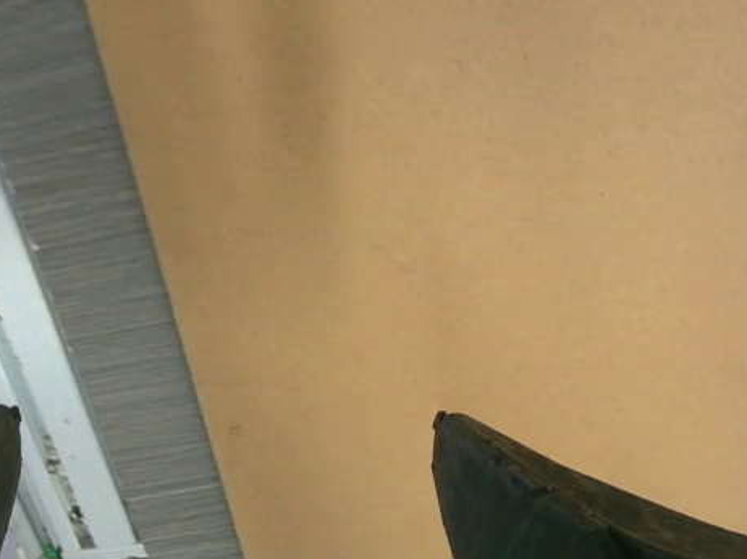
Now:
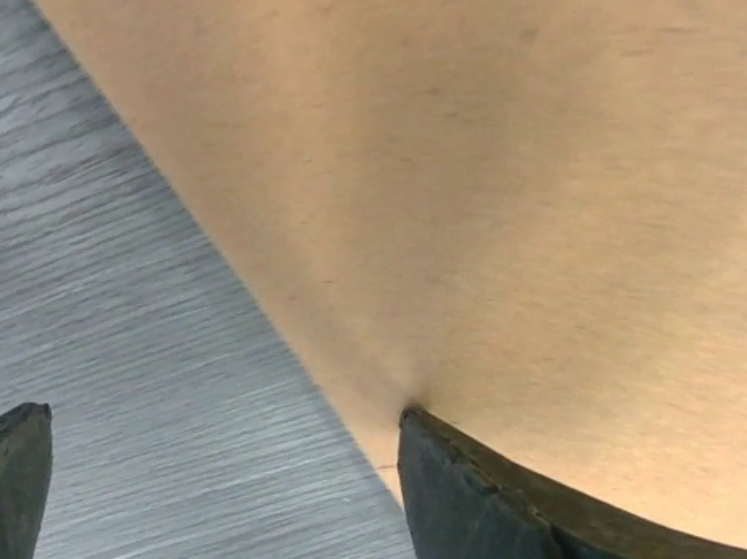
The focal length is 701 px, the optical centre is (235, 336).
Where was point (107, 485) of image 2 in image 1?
[219, 421]
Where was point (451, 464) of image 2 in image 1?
on the gripper
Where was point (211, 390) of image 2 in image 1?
[310, 362]
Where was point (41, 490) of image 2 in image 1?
on the gripper
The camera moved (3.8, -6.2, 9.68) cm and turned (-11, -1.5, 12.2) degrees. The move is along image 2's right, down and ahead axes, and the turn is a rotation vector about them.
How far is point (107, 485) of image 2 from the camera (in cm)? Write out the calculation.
Match in image 1: (219, 421)
Lens distortion: small
Without the rotation = (219, 421) rotated by (11, 1.5, -12.2) degrees = (241, 286)
Parallax in y = 286 - 485 = -199 px
Pixels from centre = 286 - 336 = -50 px
Depth = (focal length × move down - pixels from centre × move ahead) / parallax = (701 × (-6.2) - (-50) × 9.68) / (-199) = (-4346.2 - (-484)) / (-199) = -3862.2 / (-199) = 19.4 cm
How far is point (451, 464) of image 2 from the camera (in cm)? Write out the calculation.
Match in image 1: it moves with the camera, so can't triangulate
Depth ≈ 11.5 cm
